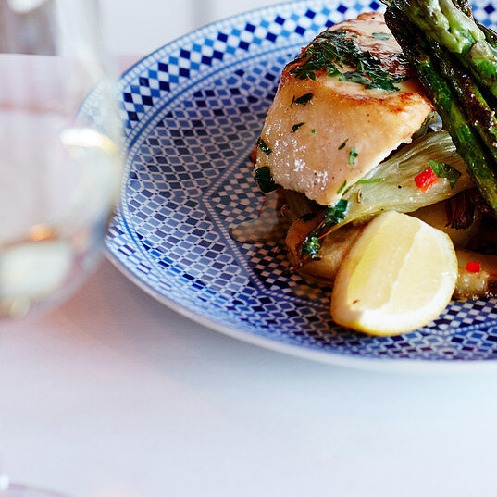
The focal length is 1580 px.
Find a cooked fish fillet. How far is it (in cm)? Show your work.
Location: (340, 108)
Edges: (287, 188), (392, 37)
Size in pixels = √((392 − 287)² + (188 − 37)²) = 184 px
Physical size ≈ 7.1 cm
Distance = focal length × physical size / size in pixels = 1580 × 7.1 / 184 = 61.0 cm
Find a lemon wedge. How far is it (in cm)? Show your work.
Location: (394, 277)
Edges: (342, 326), (443, 232)
Size in pixels = √((443 − 342)² + (326 − 232)²) = 138 px
Physical size ≈ 4.9 cm
Distance = focal length × physical size / size in pixels = 1580 × 4.9 / 138 = 56.1 cm
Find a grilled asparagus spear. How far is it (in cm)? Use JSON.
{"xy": [490, 181], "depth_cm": 60.3}
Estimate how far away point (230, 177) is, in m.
0.650
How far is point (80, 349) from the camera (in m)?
0.549
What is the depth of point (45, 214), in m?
0.461
